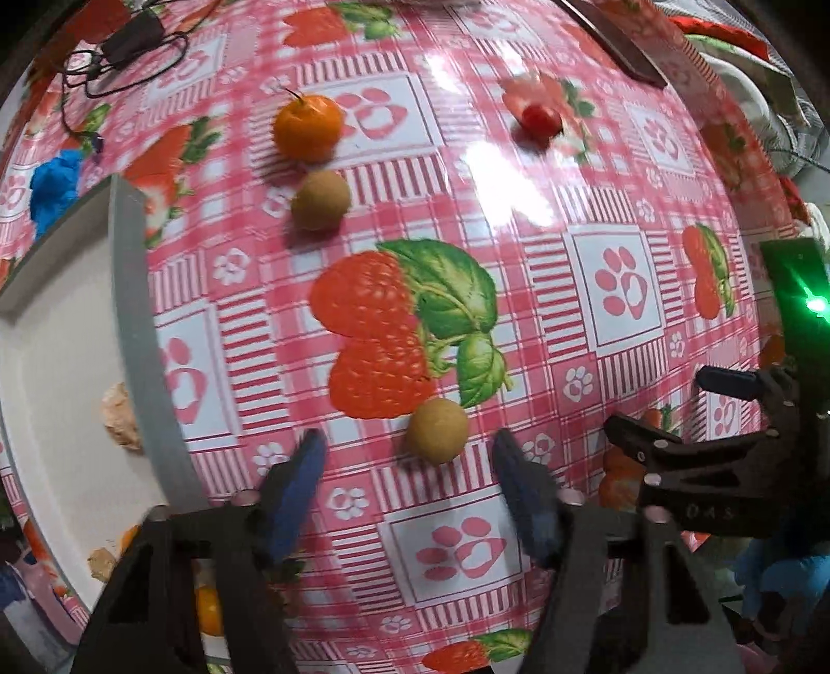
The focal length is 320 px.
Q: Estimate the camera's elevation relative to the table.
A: The camera is at 5.5 in.
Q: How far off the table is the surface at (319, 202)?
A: Its height is 0.8 in.
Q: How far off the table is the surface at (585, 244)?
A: It's 0.0 in up.
